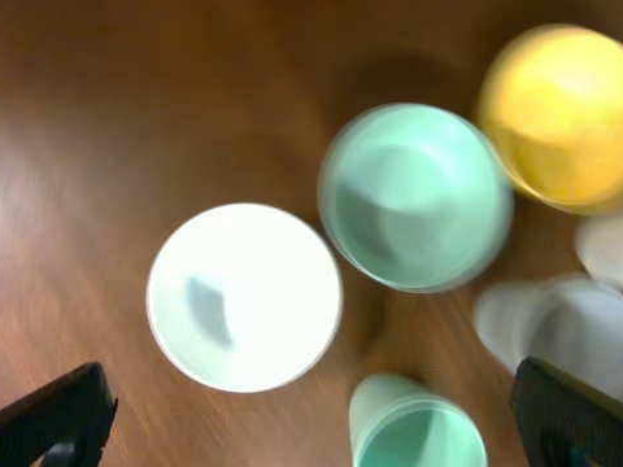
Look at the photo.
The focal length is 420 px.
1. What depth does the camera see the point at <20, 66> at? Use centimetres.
31 cm
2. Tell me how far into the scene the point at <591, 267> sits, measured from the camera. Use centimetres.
32 cm
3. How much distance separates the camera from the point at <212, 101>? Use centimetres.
32 cm
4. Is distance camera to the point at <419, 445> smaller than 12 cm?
No
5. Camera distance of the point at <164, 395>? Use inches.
12 in
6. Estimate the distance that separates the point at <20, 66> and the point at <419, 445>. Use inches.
15 in
